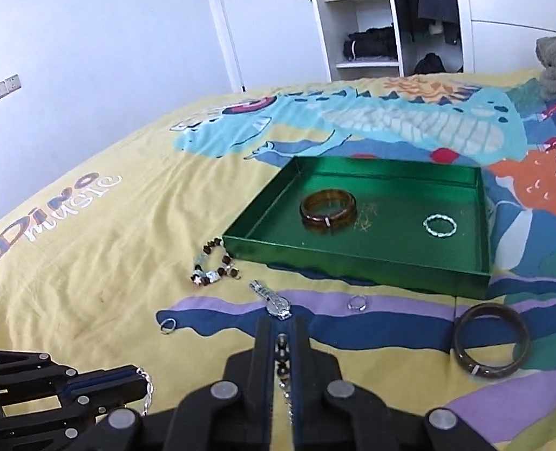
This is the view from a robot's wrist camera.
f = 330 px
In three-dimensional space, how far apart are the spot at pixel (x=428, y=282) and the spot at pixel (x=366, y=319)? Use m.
0.07 metres
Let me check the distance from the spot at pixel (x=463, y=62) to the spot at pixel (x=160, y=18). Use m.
1.97 metres
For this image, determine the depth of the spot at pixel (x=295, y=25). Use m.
2.05 metres
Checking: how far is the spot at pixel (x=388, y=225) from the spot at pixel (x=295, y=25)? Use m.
2.19 metres
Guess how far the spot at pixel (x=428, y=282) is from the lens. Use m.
0.29 metres
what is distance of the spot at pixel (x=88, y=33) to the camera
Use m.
1.53 metres
